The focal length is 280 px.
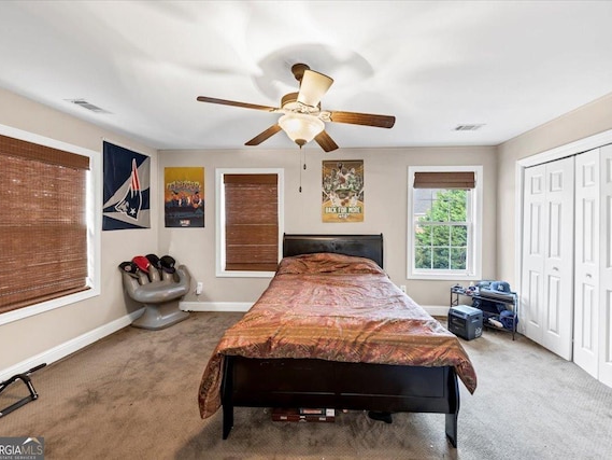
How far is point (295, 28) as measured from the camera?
1581mm

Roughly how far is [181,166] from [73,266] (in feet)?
6.41

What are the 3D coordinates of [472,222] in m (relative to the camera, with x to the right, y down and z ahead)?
(2.45, -0.11, 3.96)

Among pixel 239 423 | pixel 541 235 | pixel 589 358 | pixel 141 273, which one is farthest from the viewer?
pixel 141 273

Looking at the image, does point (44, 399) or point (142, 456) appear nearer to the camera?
point (142, 456)

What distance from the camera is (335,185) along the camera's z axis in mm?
4163

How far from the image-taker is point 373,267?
3576 mm

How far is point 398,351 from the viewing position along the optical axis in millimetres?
1629

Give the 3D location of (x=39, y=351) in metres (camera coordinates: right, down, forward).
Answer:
(-2.50, 1.15, 2.76)

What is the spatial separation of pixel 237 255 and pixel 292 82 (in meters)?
2.83

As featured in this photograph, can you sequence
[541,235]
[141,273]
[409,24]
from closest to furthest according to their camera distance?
[409,24] → [541,235] → [141,273]

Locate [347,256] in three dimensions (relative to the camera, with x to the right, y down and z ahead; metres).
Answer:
(0.60, 0.38, 3.87)

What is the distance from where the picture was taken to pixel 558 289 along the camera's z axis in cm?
281

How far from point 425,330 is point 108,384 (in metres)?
2.65

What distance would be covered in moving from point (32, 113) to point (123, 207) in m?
1.33

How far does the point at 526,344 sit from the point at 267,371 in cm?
306

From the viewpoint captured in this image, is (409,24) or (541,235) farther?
(541,235)

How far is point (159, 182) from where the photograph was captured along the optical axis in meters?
4.42

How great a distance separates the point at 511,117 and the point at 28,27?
391 cm

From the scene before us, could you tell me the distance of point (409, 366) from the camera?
167cm

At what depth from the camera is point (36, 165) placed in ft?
9.03

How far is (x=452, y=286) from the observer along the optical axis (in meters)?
3.94

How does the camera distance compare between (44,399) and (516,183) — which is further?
(516,183)
